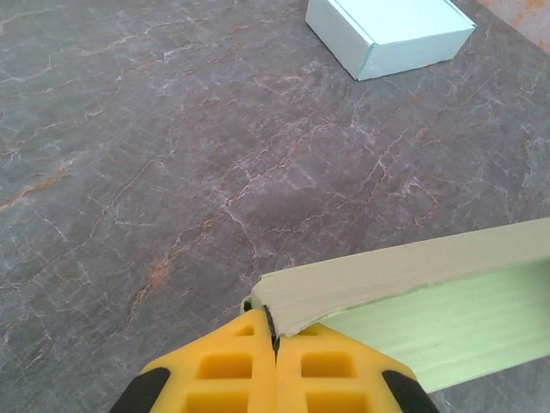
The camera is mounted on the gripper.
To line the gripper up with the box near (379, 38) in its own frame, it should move 96 millimeters to the right and 77 millimeters up.
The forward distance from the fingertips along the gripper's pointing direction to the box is 283 millimeters.
